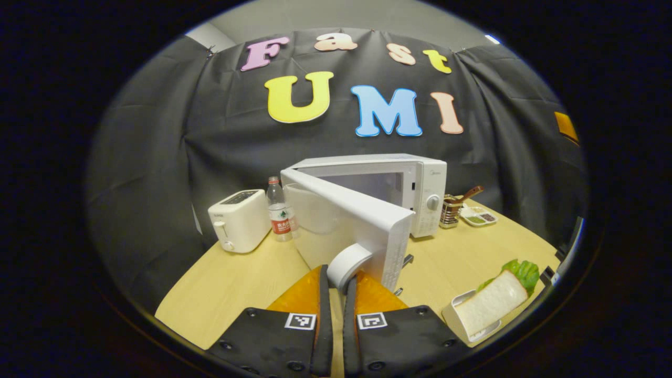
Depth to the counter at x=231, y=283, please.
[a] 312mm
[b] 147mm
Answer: [a]
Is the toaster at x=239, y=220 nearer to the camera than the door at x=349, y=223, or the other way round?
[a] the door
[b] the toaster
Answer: [a]
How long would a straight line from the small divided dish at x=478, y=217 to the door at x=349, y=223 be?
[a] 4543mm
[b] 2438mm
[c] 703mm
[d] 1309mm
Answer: [c]
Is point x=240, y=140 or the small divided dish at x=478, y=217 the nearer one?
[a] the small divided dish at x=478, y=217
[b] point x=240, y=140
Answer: [a]
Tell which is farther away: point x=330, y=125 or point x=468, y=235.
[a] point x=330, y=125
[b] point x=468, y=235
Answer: [a]
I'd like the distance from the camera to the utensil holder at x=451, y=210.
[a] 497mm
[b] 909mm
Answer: [a]
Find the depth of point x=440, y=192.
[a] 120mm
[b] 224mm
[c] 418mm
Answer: [c]
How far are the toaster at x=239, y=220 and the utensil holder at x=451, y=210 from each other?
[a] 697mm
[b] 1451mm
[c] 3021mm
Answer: [a]
